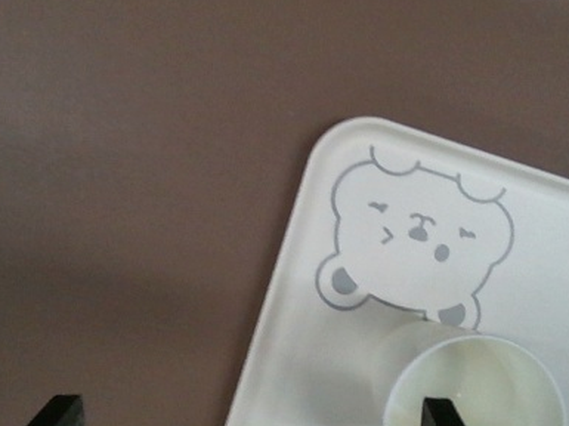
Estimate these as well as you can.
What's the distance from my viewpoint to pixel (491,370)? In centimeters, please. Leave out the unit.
30.9
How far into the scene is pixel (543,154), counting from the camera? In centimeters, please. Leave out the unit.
31.6
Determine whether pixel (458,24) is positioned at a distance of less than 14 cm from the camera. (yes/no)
No
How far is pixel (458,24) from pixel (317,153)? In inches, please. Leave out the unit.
4.3
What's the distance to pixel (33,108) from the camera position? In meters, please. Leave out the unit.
0.308
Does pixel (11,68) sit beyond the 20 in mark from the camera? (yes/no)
No
